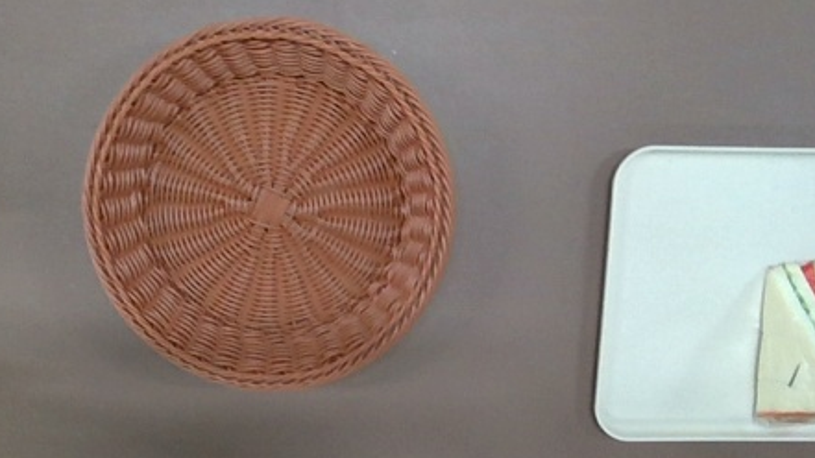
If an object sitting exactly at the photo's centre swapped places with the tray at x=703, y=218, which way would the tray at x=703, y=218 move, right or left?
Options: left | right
left

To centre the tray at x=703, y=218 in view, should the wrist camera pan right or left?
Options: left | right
right

